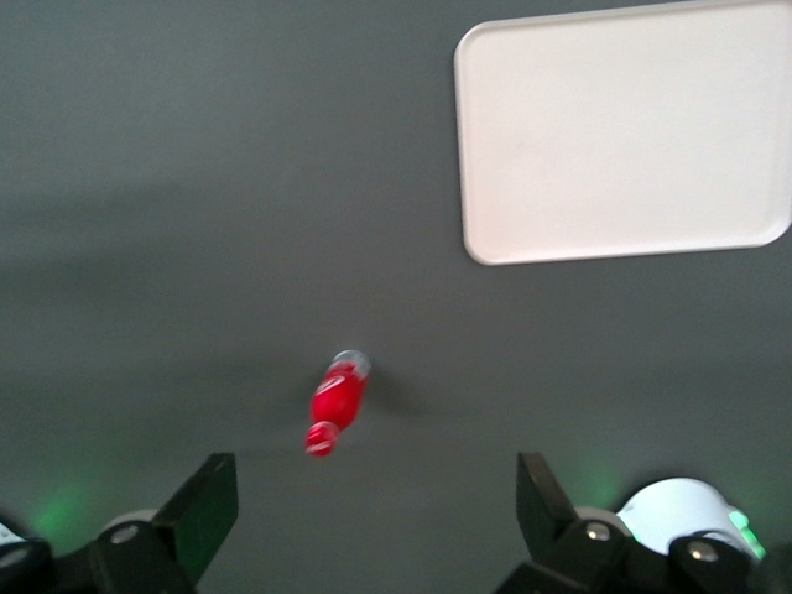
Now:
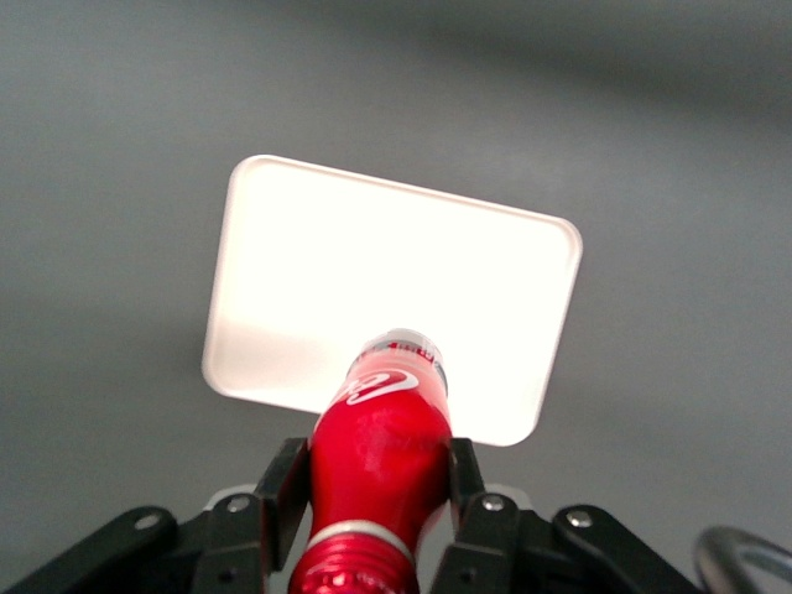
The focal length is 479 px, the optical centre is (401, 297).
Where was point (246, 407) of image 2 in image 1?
[511, 268]
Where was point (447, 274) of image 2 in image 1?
[677, 84]
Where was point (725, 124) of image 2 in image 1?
out of view
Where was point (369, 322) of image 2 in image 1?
[610, 155]
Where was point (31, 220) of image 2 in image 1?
[291, 150]
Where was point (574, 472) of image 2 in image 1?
out of view
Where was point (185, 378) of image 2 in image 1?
[451, 255]
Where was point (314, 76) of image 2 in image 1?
out of view
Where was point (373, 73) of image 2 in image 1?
out of view
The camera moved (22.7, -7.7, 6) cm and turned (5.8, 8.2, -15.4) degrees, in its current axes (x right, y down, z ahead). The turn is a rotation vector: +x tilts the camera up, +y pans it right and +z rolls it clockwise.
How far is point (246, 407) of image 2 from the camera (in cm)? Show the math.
Match in image 1: (511, 268)
Lens distortion: small
With the camera's turn undone = (511, 268) rotated by (-5.8, -8.2, 15.4) degrees = (439, 337)
Parallax in x = 439 - 246 = 193 px
Pixels from centre = 439 - 401 = 38 px
Depth = (focal length * move right - pixels from centre * move ahead) / parallax = (479 * 22.7 - 38 * 6) / 193 = (10873.3 - 228) / 193 = 10645.3 / 193 = 55.2 cm
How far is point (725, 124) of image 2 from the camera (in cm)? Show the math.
Match in image 1: out of view, so can't triangulate
Depth by eye ~ 52.2 cm
